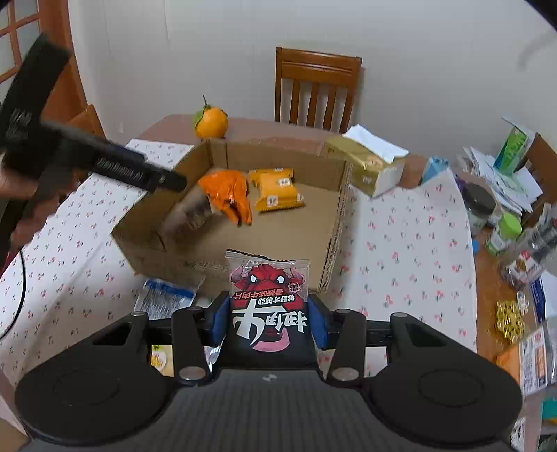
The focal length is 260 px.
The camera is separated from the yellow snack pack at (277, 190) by 0.373 m.
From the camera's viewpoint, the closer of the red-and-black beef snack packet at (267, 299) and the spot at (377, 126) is the red-and-black beef snack packet at (267, 299).
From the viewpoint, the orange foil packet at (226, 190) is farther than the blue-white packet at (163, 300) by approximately 0.089 m.
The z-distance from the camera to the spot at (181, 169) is 0.379 m.
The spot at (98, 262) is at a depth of 0.331 m.
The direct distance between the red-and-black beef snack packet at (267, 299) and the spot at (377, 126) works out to 1.262 m.
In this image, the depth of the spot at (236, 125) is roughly 0.612 m.
